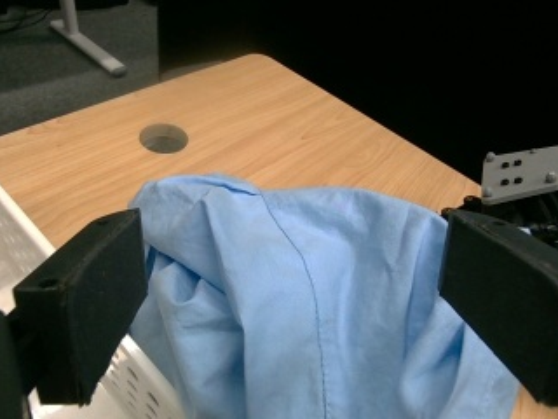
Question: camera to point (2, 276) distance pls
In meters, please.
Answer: Point (2, 276) is at a depth of 0.248 meters.

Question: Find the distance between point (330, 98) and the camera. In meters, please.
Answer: The camera is separated from point (330, 98) by 0.522 meters.

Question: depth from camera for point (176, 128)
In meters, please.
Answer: In camera coordinates, point (176, 128) has a depth of 0.404 meters.

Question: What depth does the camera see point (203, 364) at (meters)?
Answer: Seen from the camera, point (203, 364) lies at a depth of 0.140 meters.

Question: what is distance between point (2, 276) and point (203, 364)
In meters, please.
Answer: The estimated distance from point (203, 364) to point (2, 276) is 0.195 meters.

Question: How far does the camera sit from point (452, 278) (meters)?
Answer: Along the camera's viewing axis, point (452, 278) is 0.095 meters out.

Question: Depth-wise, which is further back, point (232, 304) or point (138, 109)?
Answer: Between point (232, 304) and point (138, 109), the one lying at greater depth is point (138, 109).

